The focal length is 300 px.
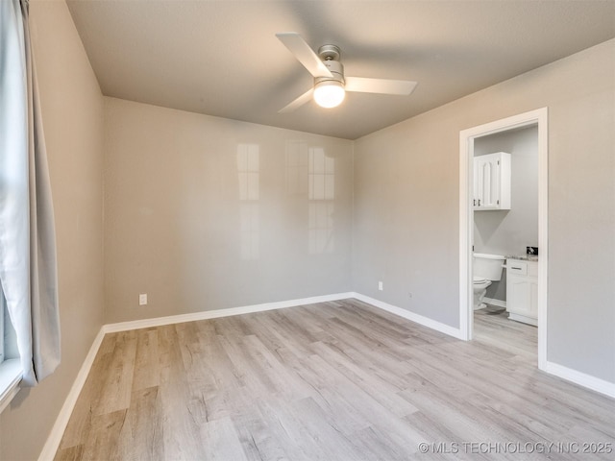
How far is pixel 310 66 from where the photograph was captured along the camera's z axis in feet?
6.37

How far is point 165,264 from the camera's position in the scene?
3.58 metres

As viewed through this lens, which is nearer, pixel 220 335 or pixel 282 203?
pixel 220 335

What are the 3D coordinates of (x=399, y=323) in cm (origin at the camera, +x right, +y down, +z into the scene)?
(115, 116, 369)

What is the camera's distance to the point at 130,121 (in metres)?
3.37

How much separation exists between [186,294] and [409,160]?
10.8 feet

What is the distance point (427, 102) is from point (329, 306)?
2.95m

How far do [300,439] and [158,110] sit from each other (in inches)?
143

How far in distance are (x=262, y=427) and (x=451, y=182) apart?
295 centimetres

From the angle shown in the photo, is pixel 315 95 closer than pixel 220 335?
Yes

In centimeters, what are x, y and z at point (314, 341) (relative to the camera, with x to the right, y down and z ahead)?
(8, 118, 314)

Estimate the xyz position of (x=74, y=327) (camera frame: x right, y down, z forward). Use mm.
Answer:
(-1650, 684, 2094)

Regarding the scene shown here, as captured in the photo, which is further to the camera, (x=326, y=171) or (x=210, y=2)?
(x=326, y=171)

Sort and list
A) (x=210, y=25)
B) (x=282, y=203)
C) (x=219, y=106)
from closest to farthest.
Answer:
(x=210, y=25)
(x=219, y=106)
(x=282, y=203)

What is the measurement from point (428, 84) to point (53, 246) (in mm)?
3130

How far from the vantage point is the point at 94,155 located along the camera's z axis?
2.86 meters

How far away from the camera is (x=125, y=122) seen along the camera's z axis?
11.0ft

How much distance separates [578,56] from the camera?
2289 mm

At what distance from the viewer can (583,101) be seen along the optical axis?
89.4 inches

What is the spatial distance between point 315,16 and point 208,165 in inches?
94.1

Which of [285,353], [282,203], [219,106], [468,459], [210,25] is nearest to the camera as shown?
[468,459]

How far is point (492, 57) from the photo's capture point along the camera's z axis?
2.35 metres

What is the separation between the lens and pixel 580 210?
2.30 meters
